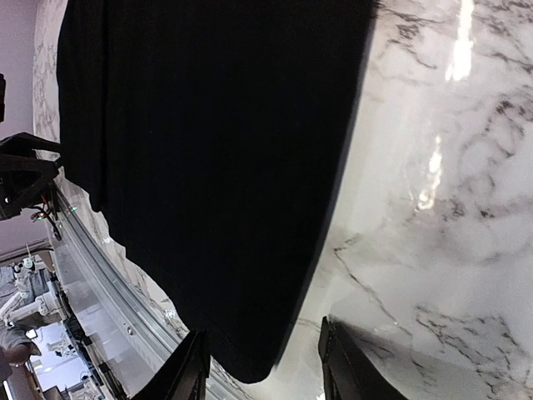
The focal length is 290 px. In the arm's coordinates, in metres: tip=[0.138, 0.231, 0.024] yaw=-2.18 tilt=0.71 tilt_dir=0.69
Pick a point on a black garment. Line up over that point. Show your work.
Black garment: at (206, 110)
Going straight down, the gripper lands at: (288, 321)
Offset right in the picture ≈ -0.037 m
Offset up in the picture ≈ 0.079 m
Picture right, in the arm's axes = (cos(yaw), sin(yaw)) = (cos(-2.18), sin(-2.18)) = (-0.572, -0.820)
Picture up, in the arm's axes = (-sin(yaw), cos(yaw)) = (0.820, -0.572)
Move = offset right * picture right + offset up * picture up = -0.037 * (-0.572, -0.820) + 0.079 * (0.820, -0.572) = (0.086, -0.015) m
Target = tip + move = (0.138, 0.231) + (0.086, -0.015) = (0.224, 0.216) m
Distance to move = sqrt(0.086^2 + (-0.015)^2) = 0.087 m
Lined up already (within 0.02 m)? 0.087 >= 0.02, so no
